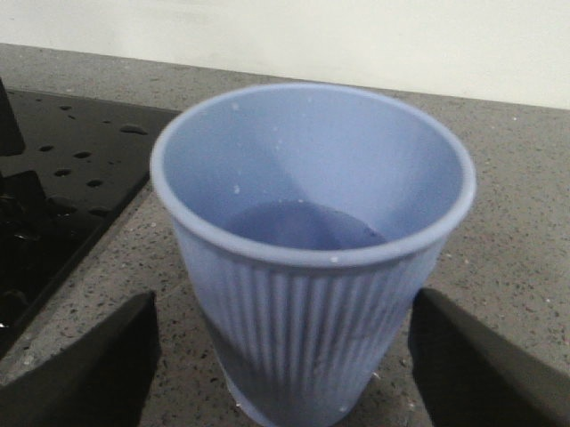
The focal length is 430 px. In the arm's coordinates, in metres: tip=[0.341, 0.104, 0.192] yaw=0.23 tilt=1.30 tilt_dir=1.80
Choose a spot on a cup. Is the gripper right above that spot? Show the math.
Cup: pixel (315, 197)
Going straight down, the gripper lands at: (291, 396)
Gap right in the image ≈ 0.010 m
Gap up in the image ≈ 0.051 m
Image right, in the arm's axes = (cos(yaw), sin(yaw)) = (cos(0.23), sin(0.23)) = (0.974, 0.228)
Image up, in the arm's axes = (-sin(yaw), cos(yaw)) = (-0.228, 0.974)
Move = gap right * image right + gap up * image up = 0.010 * (0.974, 0.228) + 0.051 * (-0.228, 0.974) = (-0.002, 0.052) m
Goal = tip + move = (0.341, 0.104) + (-0.002, 0.052) = (0.339, 0.156) m
Distance to move = sqrt((-0.002)^2 + 0.052^2) = 0.052 m
Lined up (within 0.02 m)? 0.052 >= 0.02, so no
